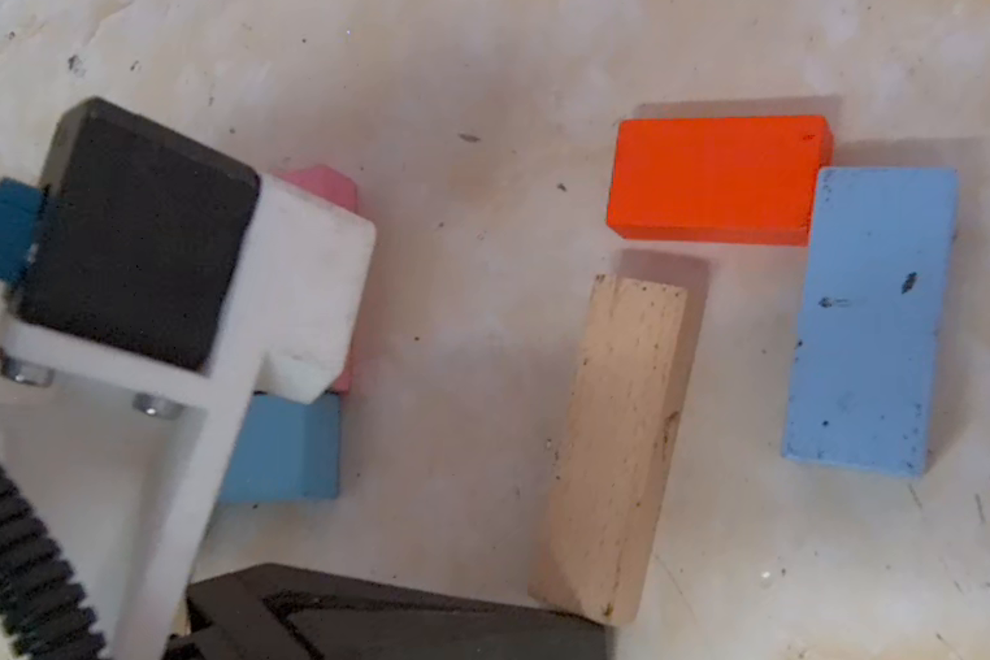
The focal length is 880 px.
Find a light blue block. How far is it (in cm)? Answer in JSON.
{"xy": [885, 213], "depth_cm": 18.5}
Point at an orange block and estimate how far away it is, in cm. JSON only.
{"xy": [712, 181], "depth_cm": 20.5}
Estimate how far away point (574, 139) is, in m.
0.24
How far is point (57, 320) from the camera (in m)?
0.12
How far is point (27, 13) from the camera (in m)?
0.34
